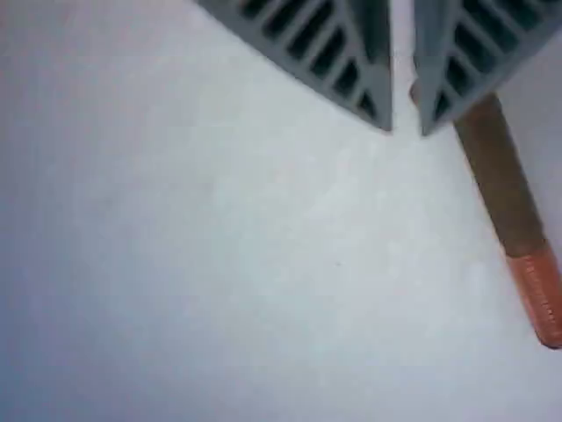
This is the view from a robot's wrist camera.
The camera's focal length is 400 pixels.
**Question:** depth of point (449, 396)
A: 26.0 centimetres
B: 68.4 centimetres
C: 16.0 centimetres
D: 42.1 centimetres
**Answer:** C: 16.0 centimetres

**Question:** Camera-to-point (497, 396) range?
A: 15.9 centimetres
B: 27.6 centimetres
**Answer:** A: 15.9 centimetres

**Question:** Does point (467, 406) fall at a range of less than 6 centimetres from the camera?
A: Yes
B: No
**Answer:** B: No

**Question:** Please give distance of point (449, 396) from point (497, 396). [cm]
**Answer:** 1.9 centimetres

